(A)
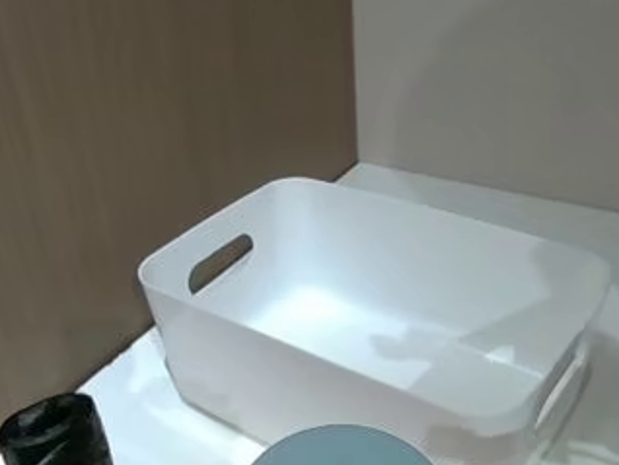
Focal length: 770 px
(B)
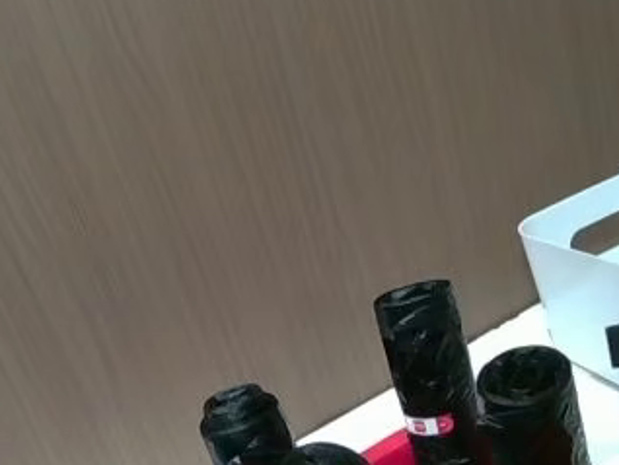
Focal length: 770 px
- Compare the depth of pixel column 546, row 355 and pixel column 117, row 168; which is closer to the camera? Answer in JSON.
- {"value": "pixel column 546, row 355"}
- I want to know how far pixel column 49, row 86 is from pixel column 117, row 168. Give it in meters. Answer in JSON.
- {"value_m": 0.070}
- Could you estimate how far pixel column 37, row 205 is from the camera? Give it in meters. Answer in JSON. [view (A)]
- {"value_m": 0.557}
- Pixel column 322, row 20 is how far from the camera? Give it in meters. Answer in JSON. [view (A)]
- {"value_m": 0.827}
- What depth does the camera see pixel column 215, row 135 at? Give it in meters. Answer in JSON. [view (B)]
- {"value_m": 0.561}
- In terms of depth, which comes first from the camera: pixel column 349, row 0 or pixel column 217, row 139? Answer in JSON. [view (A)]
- {"value": "pixel column 217, row 139"}
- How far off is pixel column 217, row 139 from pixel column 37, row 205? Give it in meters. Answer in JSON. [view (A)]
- {"value_m": 0.209}
